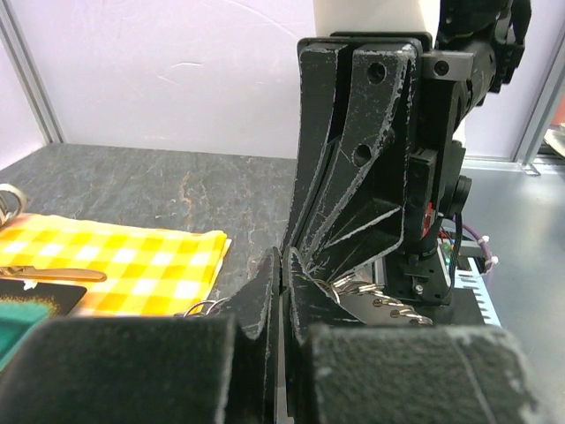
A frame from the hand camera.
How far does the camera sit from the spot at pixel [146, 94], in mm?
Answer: about 719mm
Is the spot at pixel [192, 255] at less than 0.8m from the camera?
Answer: yes
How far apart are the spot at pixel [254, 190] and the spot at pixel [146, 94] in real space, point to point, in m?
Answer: about 0.338m
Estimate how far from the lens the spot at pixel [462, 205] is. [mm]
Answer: about 365mm
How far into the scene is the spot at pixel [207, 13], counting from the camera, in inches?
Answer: about 24.3in
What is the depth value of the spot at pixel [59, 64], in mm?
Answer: about 715mm
